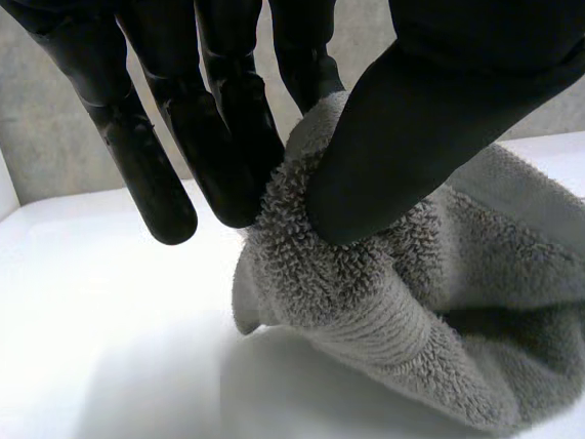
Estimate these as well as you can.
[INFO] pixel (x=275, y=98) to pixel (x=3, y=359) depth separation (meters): 0.437
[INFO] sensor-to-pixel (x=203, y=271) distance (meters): 0.410
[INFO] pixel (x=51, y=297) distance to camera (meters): 0.382
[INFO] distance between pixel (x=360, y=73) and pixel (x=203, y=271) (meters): 0.525
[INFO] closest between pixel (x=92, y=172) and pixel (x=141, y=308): pixel (x=141, y=308)
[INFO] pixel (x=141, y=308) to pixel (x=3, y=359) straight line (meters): 0.107
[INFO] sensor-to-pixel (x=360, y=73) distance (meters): 0.760
